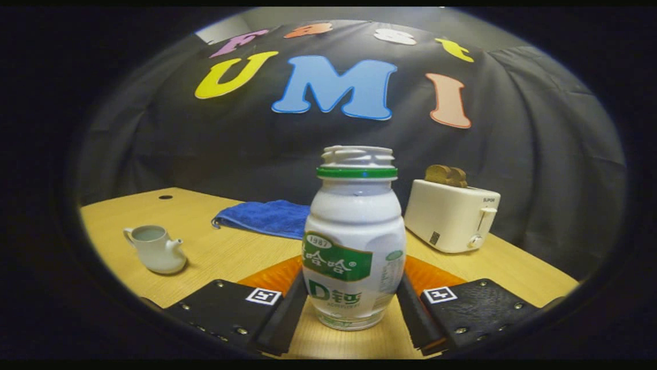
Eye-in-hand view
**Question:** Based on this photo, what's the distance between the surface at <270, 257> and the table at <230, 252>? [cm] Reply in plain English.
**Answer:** Going straight from the surface at <270, 257> to the table at <230, 252> covers 7.4 cm.

